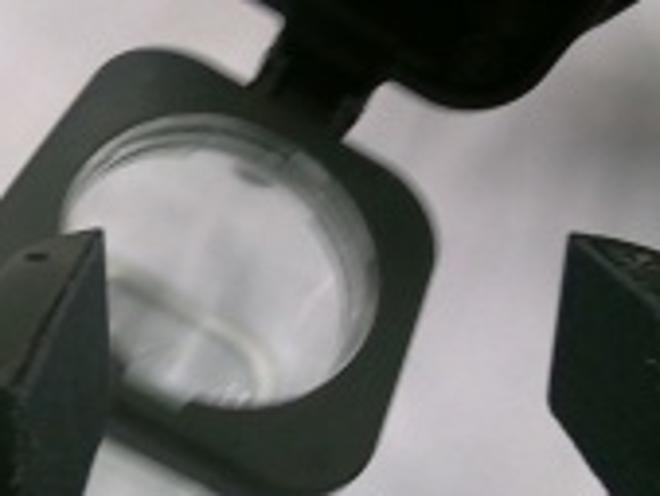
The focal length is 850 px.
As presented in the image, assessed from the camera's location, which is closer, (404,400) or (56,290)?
(56,290)

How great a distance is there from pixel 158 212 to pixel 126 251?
17mm

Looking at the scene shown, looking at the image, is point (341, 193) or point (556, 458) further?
point (556, 458)

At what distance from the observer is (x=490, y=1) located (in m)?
0.158

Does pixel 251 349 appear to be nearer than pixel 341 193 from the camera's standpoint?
No

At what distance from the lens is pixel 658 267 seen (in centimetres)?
9.6

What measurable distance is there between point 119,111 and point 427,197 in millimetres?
156

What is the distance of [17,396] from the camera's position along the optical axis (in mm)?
68

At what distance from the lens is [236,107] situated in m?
0.162

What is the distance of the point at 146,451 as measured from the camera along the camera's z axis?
127 millimetres

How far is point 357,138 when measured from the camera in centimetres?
28.9

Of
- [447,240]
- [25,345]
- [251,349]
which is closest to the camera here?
[25,345]

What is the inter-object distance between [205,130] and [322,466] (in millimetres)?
66

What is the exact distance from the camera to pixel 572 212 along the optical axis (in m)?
0.315

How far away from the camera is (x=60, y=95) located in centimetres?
24.7

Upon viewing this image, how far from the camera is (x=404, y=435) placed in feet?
0.784

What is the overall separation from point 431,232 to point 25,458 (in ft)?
0.357

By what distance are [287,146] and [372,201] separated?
20mm

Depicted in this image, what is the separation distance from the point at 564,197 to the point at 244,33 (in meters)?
0.129

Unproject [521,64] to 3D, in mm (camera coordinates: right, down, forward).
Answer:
(35, -34, 163)

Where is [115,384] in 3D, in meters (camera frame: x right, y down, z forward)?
(-0.032, 0.021, 0.124)

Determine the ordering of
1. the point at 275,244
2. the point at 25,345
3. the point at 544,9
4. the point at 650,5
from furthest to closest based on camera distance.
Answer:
1. the point at 650,5
2. the point at 275,244
3. the point at 544,9
4. the point at 25,345

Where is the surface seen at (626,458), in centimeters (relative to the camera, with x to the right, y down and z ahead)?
(3.1, 2.2, 9.1)
